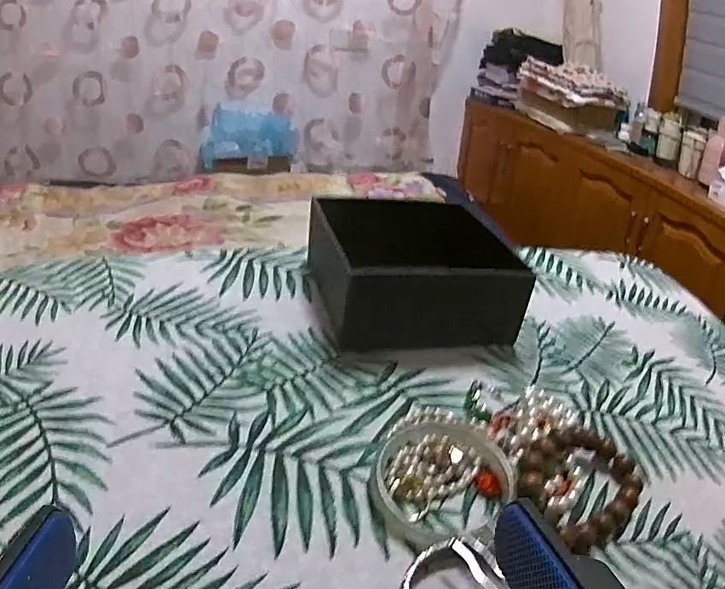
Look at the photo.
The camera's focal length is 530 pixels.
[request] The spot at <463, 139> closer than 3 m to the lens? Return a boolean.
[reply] True
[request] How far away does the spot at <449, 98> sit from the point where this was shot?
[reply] Approximately 2.29 m.
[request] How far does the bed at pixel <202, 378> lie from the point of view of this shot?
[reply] The depth is 0.29 m.
